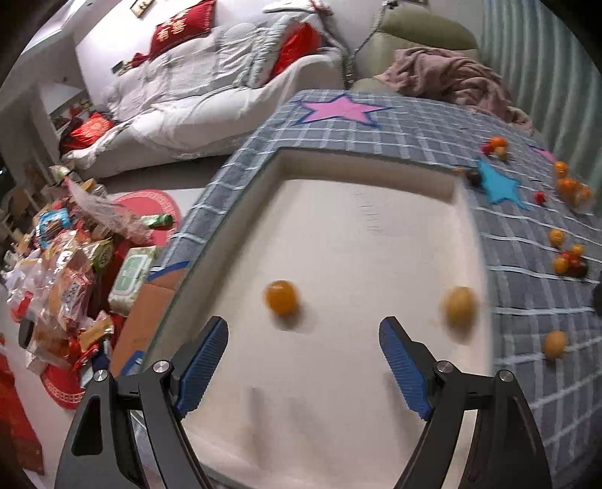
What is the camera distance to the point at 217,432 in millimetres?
107

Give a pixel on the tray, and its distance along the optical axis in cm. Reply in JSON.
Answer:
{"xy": [360, 165], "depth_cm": 23.9}

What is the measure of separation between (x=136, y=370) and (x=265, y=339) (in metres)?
0.117

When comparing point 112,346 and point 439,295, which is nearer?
point 439,295

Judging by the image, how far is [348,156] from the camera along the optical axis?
0.783 feet

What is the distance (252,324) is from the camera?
156 mm

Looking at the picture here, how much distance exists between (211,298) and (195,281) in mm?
21

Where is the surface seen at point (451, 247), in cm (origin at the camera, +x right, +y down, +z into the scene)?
(13.7, 0.1, 18.0)

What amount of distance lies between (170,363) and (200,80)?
6.202ft

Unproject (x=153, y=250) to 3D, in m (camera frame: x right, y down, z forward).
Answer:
(-0.307, 0.008, 0.414)

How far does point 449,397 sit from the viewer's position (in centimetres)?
5.1

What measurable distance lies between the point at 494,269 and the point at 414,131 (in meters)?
0.285

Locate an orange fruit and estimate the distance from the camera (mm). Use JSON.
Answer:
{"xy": [282, 297], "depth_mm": 148}

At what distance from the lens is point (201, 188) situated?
1.245 metres

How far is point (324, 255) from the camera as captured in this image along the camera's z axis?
7.40 inches

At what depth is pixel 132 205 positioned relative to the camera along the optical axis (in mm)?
650

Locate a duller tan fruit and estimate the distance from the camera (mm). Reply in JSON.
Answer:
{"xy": [459, 307], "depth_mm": 125}

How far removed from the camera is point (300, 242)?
7.89 inches

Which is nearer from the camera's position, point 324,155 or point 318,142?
point 324,155
